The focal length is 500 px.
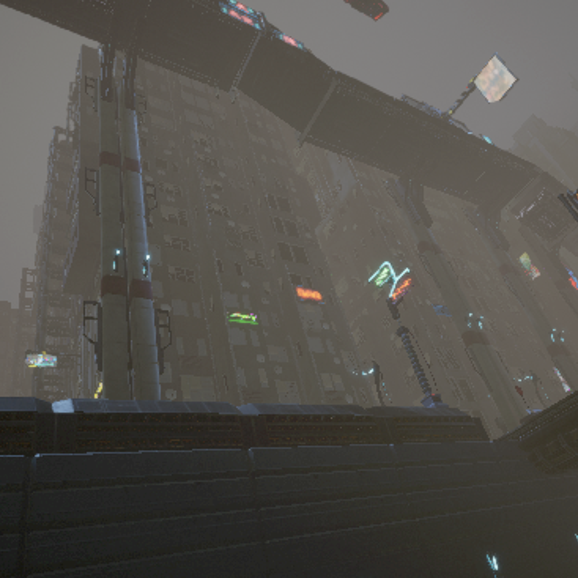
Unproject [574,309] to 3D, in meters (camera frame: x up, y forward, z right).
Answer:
(-2.04, 48.30, 28.42)

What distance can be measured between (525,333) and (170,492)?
1981 inches

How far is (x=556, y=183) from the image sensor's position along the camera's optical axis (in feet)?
161

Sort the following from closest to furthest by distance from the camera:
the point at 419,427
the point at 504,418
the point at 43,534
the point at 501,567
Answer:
the point at 43,534, the point at 501,567, the point at 419,427, the point at 504,418

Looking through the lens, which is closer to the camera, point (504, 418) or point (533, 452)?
point (533, 452)

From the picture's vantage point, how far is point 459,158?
44139 millimetres

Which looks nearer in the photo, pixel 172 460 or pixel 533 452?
pixel 172 460

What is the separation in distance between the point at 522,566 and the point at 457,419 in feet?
20.6

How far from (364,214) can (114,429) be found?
134ft

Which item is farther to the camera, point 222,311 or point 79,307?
point 79,307

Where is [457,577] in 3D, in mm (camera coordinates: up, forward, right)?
(-9915, 16554, 5817)

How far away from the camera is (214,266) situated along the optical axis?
3485 cm

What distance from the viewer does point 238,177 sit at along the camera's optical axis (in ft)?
153

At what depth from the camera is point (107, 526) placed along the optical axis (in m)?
12.6

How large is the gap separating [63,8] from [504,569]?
123ft

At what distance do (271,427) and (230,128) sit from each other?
40.3 m

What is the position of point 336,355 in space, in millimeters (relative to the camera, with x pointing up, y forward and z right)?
(-4710, 35390, 3428)

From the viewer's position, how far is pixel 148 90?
48574mm

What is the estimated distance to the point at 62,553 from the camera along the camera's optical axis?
11.8 m

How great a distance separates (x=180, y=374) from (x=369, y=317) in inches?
885

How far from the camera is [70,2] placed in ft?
105

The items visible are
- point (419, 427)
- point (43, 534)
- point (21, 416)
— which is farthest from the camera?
point (419, 427)

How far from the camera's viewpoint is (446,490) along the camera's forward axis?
18585mm
